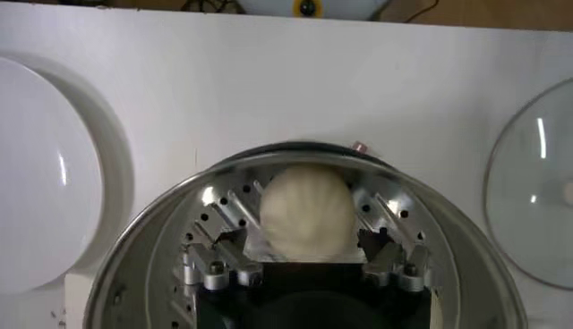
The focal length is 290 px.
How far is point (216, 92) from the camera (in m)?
0.387
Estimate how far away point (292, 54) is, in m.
0.378
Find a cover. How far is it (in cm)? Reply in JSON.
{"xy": [538, 197], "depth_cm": 38.7}
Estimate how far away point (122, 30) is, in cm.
37.9
